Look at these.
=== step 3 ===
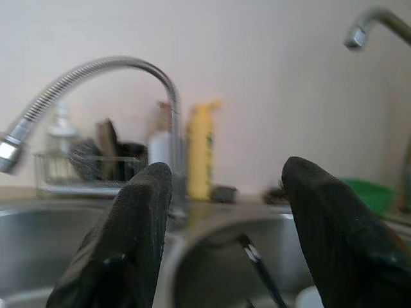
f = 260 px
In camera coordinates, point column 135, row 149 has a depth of 50.5 centimetres.
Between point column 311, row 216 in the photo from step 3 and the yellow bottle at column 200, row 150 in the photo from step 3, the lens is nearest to point column 311, row 216 in the photo from step 3.
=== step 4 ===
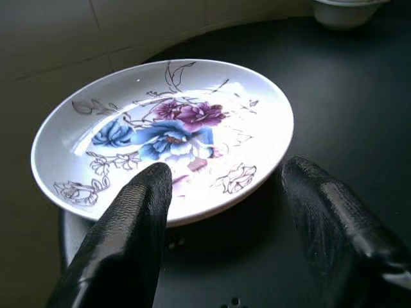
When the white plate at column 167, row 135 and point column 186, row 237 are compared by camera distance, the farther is the white plate at column 167, row 135.
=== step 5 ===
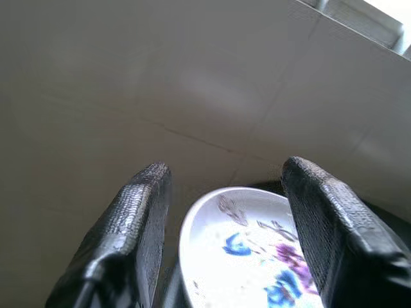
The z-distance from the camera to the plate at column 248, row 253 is 22.6 centimetres.
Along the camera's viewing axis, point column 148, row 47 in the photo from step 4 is 43.3 centimetres out.
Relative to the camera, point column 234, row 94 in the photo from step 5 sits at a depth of 40.5 centimetres.
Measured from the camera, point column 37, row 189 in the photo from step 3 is 53.6 centimetres away.
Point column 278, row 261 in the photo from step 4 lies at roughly 16.1 centimetres from the camera.
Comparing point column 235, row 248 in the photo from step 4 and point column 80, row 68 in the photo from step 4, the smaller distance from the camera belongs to point column 235, row 248 in the photo from step 4.
